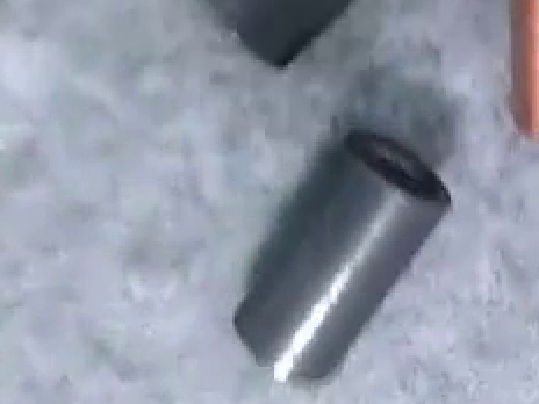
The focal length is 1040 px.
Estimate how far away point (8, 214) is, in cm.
15.5
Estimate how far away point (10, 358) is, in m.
0.17
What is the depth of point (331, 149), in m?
0.15
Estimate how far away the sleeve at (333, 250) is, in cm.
15.2
